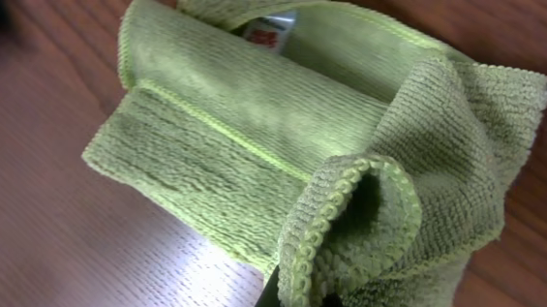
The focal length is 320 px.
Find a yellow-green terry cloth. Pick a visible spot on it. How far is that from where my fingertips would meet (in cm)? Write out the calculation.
Where the fingertips would meet: at (296, 288), depth ≈ 9.5 cm
Yellow-green terry cloth: at (359, 216), depth ≈ 9.3 cm
Ahead = object depth - fingertip depth = 9.3 - 9.5 = -0.2 cm
Right of the fingertips ≈ 1.9 cm
Down from the fingertips ≈ -2.2 cm
Distance = √(ahead² + right² + down²) = √((-0.2)² + 1.9² + (-2.2)²) = 2.9 cm
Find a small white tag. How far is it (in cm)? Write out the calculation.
Location: (268, 29)
Edges: (257, 19), (287, 33)
Size in the image = √((287 - 257)² + (33 - 19)²) = 33 px
True size ≈ 1.7 cm
Depth = focal length × true size / size in the image = 320 × 1.7 / 33 = 16.5 cm
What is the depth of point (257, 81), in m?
0.145
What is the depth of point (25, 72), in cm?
19.3
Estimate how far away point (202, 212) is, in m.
0.160
